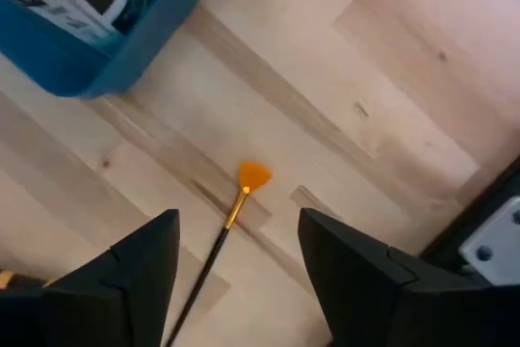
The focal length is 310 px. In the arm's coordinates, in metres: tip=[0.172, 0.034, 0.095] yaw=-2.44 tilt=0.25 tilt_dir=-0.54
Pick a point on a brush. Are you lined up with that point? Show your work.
Brush: at (253, 176)
Where the gripper would land: (245, 178)
Gap right in the picture ≈ 0.006 m
Gap up in the picture ≈ 0.001 m
Picture right, in the arm's axes = (cos(yaw), sin(yaw)) = (cos(-2.44), sin(-2.44)) = (-0.764, -0.645)
Picture up, in the arm's axes = (-sin(yaw), cos(yaw)) = (0.645, -0.764)
Move = gap right * picture right + gap up * picture up = 0.006 * (-0.764, -0.645) + 0.001 * (0.645, -0.764) = (-0.004, -0.005) m
New position = tip + move = (0.172, 0.034) + (-0.004, -0.005) = (0.168, 0.029) m
Length of the move = sqrt((-0.004)^2 + (-0.005)^2) = 0.006 m
Lined up (within 0.02 m)? 0.006 < 0.02, so yes
